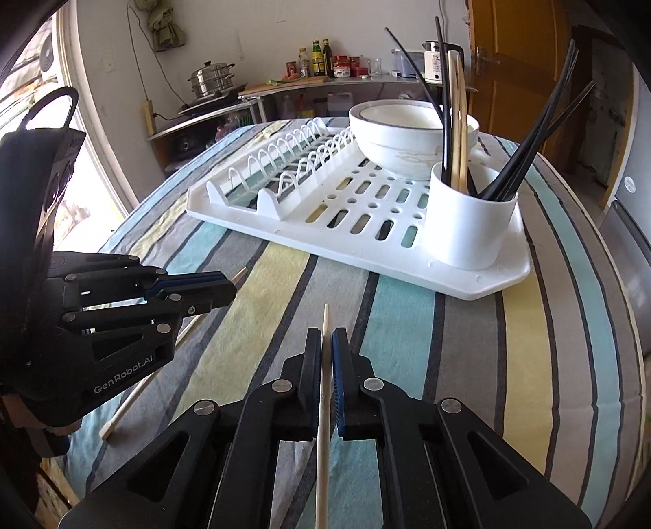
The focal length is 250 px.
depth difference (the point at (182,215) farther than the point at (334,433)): 7 inches
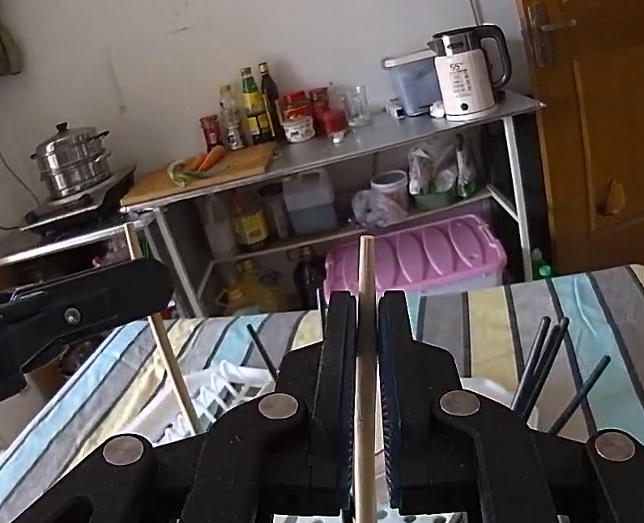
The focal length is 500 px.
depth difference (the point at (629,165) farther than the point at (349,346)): 50 inches
